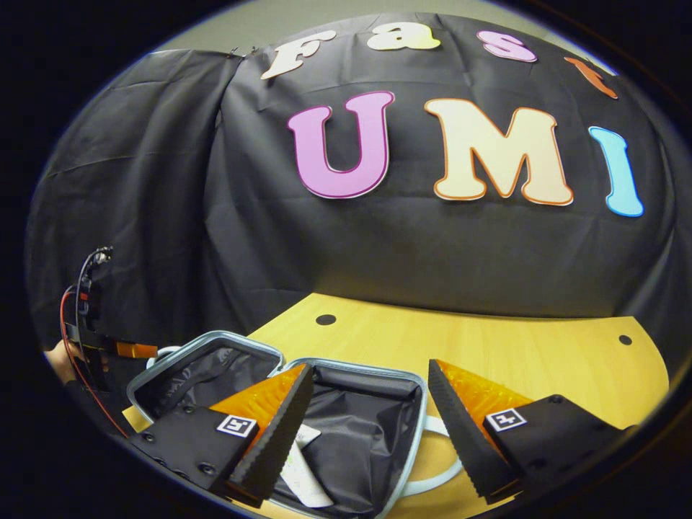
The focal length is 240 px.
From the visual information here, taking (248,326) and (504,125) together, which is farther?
(248,326)

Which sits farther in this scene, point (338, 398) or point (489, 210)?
point (489, 210)

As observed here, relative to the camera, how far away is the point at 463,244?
19.63 inches

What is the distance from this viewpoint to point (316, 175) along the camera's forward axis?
22.72 inches

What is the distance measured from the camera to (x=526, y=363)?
0.315 m

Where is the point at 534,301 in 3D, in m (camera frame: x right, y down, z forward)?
(0.493, 0.125, 0.450)

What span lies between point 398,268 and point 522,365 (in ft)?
1.315

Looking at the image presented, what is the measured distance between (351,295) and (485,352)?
1.317 feet

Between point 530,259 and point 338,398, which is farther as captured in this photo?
point 530,259

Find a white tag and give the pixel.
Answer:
(303, 468)

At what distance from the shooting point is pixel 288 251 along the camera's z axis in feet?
2.266

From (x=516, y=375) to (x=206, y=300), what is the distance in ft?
3.247

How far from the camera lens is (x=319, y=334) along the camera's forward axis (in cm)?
52.2

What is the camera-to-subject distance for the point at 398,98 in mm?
443

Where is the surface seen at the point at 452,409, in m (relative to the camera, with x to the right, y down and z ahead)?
(0.050, 0.084, 0.082)

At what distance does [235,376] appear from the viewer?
13.20 inches

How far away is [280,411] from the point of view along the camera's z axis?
8.5 centimetres

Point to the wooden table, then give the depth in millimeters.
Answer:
[520,346], 370 millimeters

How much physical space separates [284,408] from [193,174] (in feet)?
2.980
